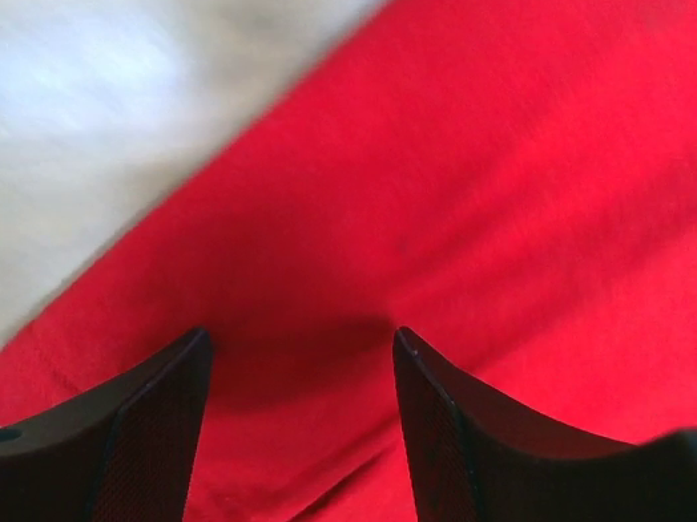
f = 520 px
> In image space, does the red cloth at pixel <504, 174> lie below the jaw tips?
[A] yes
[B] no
[B]
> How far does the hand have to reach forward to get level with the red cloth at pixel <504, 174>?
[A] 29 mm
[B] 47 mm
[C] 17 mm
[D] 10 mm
[A]
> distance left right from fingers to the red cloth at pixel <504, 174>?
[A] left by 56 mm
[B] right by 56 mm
[B]
